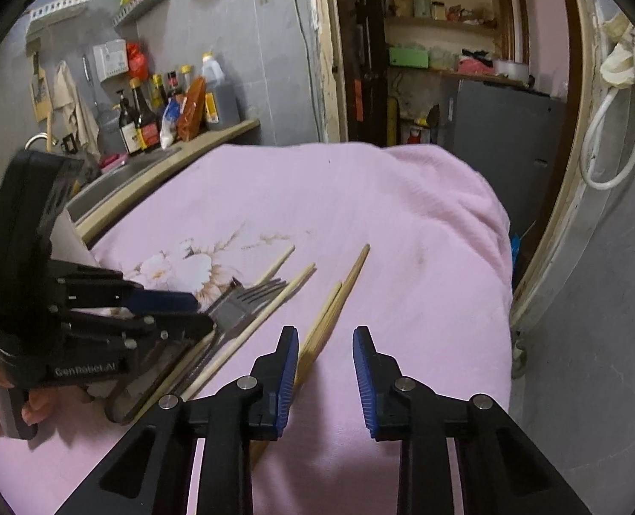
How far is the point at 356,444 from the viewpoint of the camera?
0.342 ft

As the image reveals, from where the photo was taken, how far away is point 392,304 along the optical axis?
168 millimetres

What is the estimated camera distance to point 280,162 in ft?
1.189

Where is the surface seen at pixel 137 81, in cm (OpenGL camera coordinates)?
(-57.7, 56.9, -54.0)

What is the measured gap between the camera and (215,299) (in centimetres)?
19.3

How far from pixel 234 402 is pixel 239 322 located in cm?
11.0

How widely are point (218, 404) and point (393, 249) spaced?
0.574 feet

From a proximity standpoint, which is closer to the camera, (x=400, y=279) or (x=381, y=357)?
(x=381, y=357)

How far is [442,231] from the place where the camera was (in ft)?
0.690

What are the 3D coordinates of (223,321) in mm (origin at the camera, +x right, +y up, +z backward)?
(-67, -46, -175)

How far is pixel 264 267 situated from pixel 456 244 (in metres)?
0.161

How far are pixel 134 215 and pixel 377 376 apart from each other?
15.93 inches

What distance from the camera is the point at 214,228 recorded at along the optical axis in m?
0.263

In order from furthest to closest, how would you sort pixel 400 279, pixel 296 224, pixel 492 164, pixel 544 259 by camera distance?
pixel 492 164 → pixel 544 259 → pixel 296 224 → pixel 400 279

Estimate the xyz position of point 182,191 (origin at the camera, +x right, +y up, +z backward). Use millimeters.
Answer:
(-205, 101, -352)

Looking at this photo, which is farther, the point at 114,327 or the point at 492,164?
the point at 492,164

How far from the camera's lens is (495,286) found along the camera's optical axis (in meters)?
0.164

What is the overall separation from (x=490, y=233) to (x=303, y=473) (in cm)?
22.9

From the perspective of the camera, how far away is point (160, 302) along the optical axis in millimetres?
162

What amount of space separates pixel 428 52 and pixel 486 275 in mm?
1817

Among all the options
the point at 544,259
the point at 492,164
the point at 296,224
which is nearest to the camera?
the point at 296,224

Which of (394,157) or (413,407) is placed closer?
(413,407)

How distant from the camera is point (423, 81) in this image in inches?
55.90
